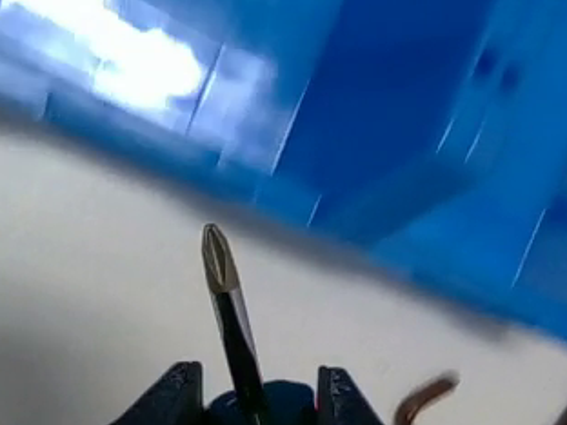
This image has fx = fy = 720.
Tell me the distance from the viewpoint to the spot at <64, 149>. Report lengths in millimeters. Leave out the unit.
283

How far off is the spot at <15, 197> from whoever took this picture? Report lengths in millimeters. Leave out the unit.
277

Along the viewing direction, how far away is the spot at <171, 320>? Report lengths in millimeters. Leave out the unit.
307

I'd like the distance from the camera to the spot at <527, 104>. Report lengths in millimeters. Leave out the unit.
368

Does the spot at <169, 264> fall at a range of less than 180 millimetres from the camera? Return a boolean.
false

